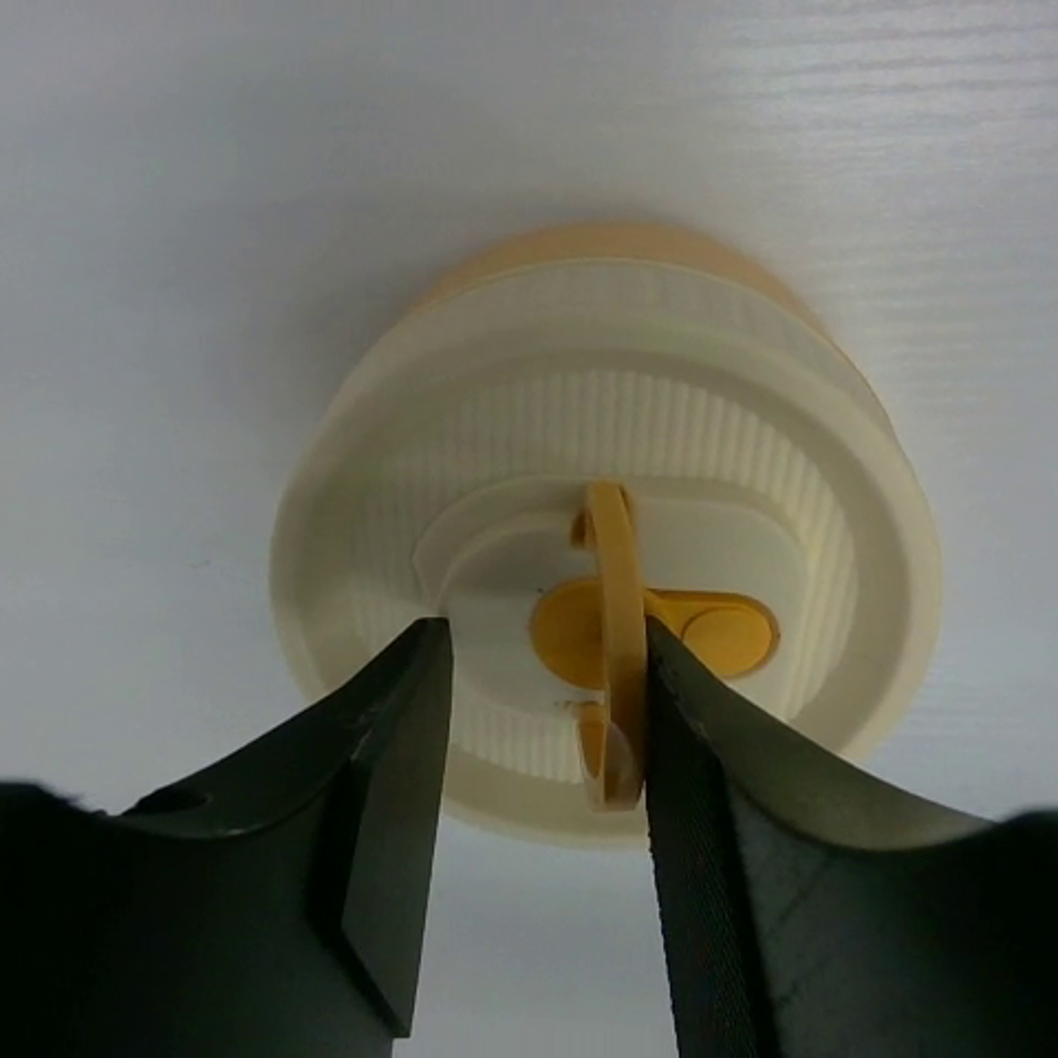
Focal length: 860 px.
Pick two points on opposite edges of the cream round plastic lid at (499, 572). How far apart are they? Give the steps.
Real size ≈ 11.2 cm
Edges: (290, 658), (884, 415)
Size in pixels = √((884 - 290)² + (658 - 415)²) = 642 px
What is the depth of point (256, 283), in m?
0.188
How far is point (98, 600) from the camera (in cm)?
24.0
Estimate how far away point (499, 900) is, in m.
0.297
